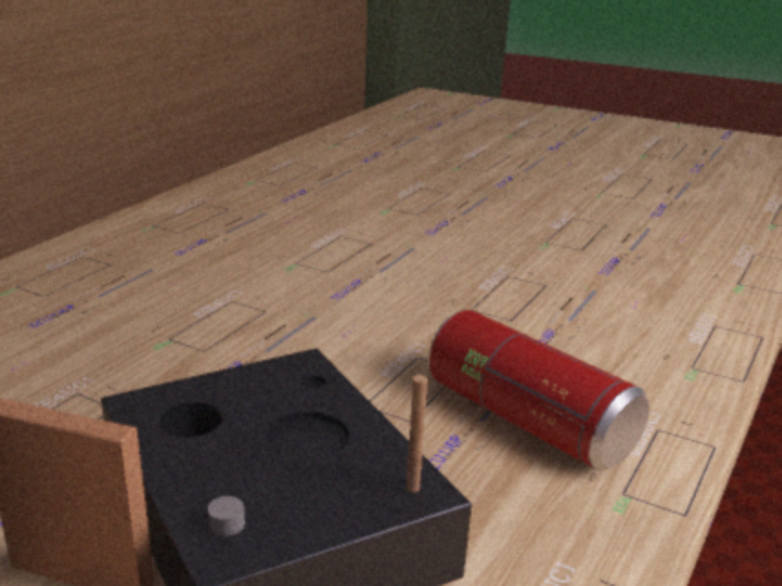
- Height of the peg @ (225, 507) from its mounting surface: 9 mm
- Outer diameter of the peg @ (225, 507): 16 mm
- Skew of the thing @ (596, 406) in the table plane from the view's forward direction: 45°
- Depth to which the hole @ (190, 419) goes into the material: 17 mm
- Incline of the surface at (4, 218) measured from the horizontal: 90°
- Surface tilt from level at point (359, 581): 90°
